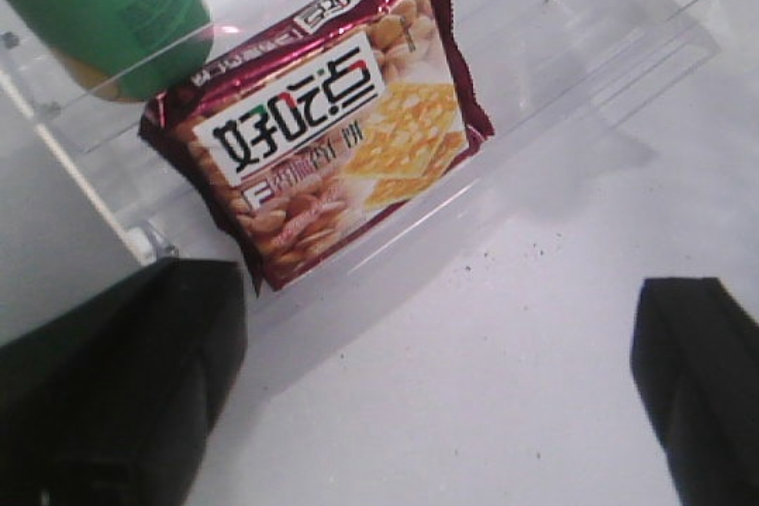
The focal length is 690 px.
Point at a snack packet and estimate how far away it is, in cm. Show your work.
Location: (327, 120)
Edge pixels: (206, 200), (454, 41)
Span in pixels = √((454 - 206)² + (200 - 41)²) = 295 px
Real span ≈ 13.3 cm
Distance = focal length × real span / span in pixels = 690 × 13.3 / 295 = 31.1 cm
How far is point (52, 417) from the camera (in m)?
0.072
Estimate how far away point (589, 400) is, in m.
0.334
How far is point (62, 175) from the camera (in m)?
0.398
